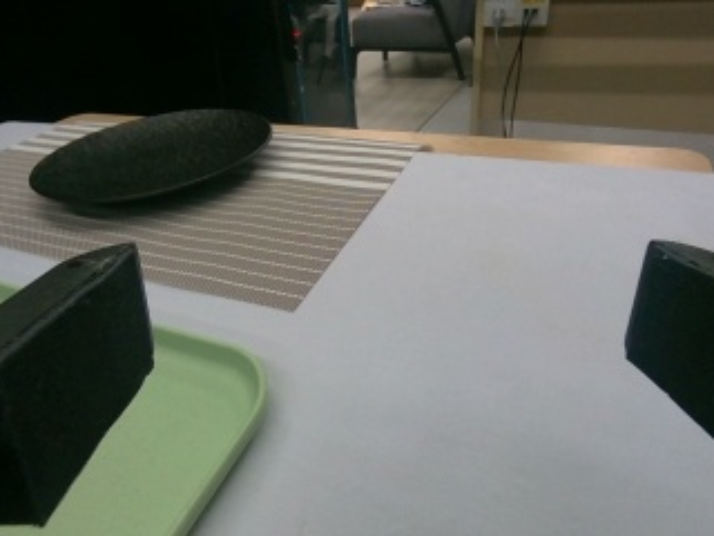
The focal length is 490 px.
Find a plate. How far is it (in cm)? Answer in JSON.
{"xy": [152, 155], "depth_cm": 46.1}
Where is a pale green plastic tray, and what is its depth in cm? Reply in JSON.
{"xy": [172, 445], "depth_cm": 19.6}
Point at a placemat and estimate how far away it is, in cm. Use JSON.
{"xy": [242, 240], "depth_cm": 33.4}
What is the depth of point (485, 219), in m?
0.329
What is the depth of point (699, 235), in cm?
29.0
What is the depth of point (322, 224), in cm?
34.2
